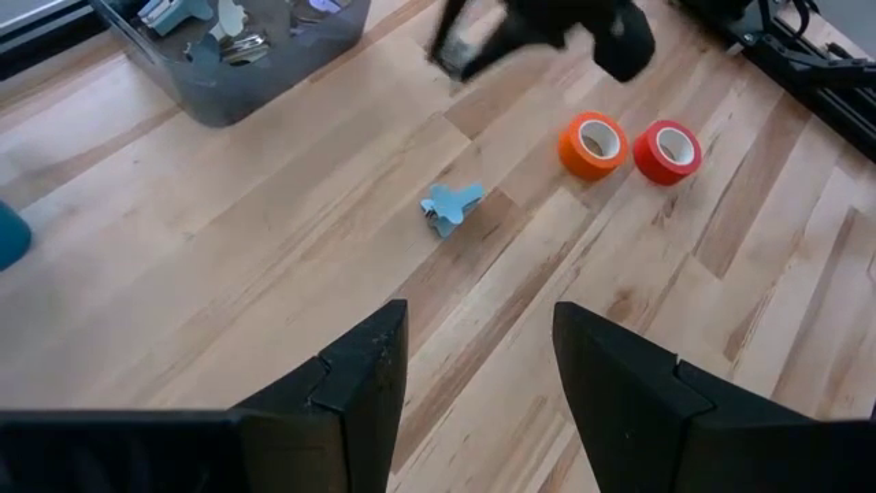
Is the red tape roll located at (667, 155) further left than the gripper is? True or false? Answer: false
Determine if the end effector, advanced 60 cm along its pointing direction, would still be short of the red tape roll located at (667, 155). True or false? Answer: false
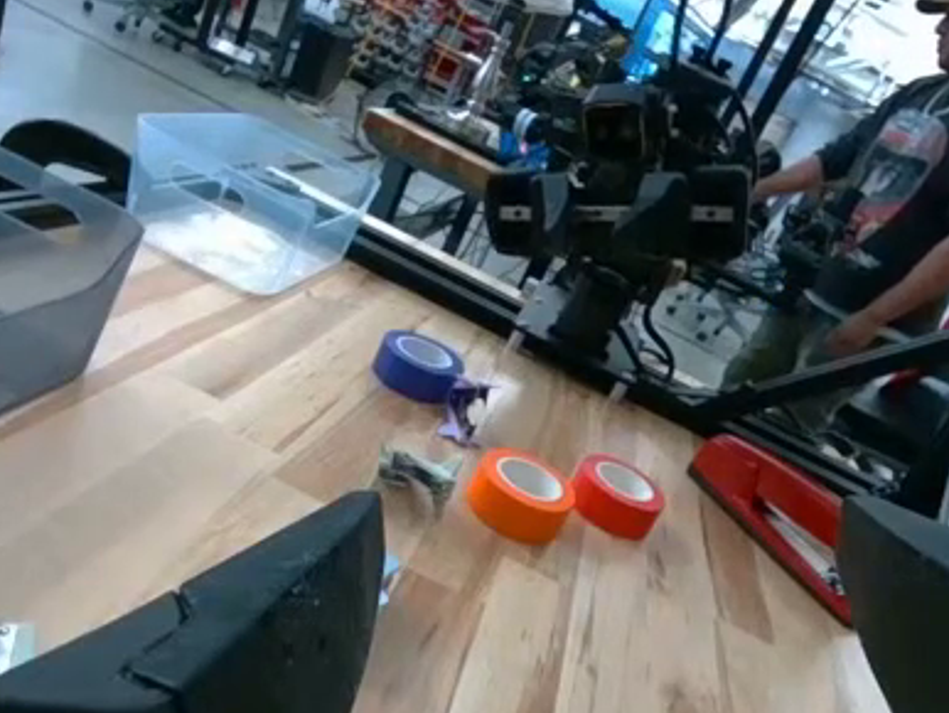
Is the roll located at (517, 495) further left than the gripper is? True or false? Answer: true
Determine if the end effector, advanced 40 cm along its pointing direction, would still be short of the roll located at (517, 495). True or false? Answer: false
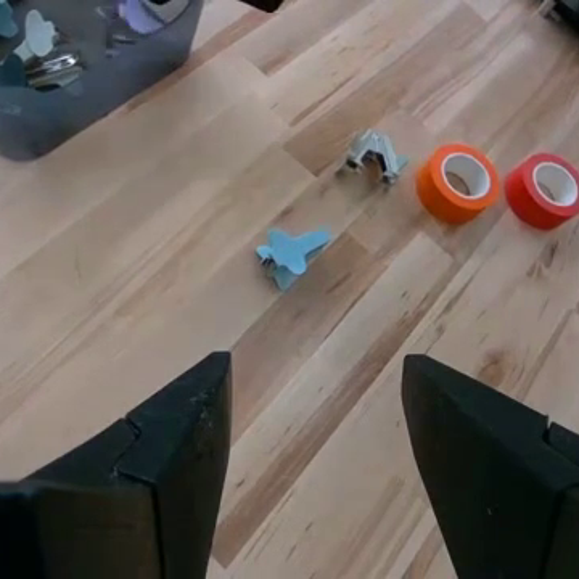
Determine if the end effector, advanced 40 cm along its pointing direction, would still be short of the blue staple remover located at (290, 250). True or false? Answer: false
